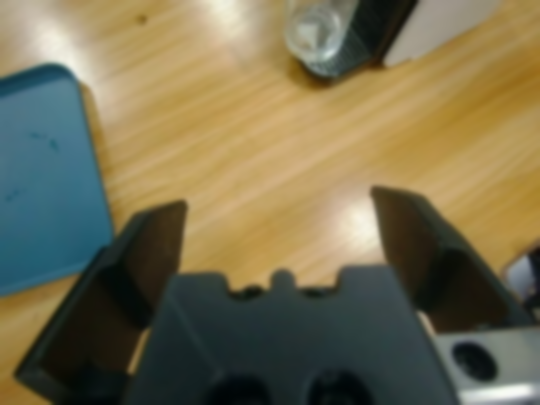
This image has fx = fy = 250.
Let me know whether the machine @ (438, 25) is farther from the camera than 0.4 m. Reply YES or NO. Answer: NO
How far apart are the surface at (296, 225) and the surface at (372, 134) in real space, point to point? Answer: 0.143 m
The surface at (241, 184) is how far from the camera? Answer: 0.280 m
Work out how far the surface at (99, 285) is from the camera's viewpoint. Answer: 0.071 m
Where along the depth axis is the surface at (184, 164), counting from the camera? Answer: 0.279 m
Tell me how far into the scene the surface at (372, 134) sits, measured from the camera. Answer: 0.298 m
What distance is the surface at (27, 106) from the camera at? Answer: 0.274 m
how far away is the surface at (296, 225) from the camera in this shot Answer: 0.278 m
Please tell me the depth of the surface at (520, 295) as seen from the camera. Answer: 0.272 m
